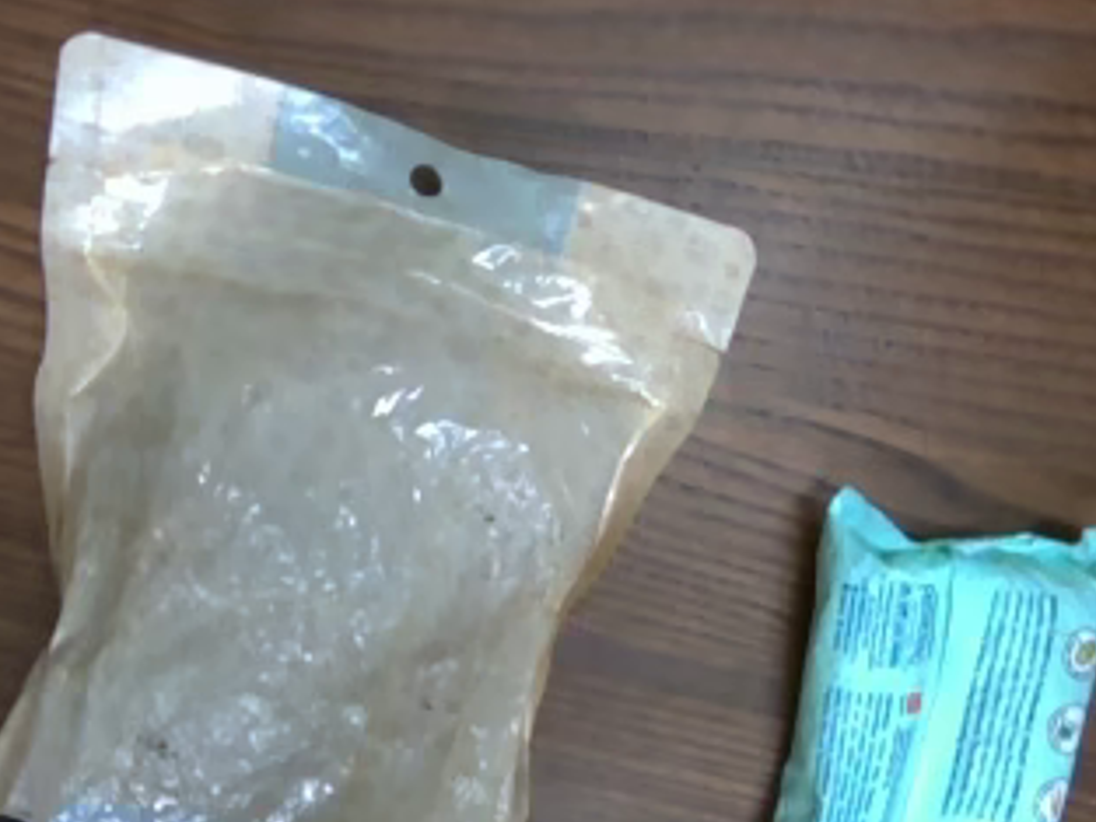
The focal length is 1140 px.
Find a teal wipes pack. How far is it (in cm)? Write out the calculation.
Position in the image: (961, 620)
Edges: (797, 730), (1066, 780)
Size in the image = sqrt((1066 - 797)**2 + (780 - 730)**2) = 274 px
True size ~ 7.0 cm
Distance from the camera = focal length * true size / size in the image = 1140 * 7.0 / 274 = 29.1 cm
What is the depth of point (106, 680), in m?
0.241
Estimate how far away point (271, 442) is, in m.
0.243
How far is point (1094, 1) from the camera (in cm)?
29.6
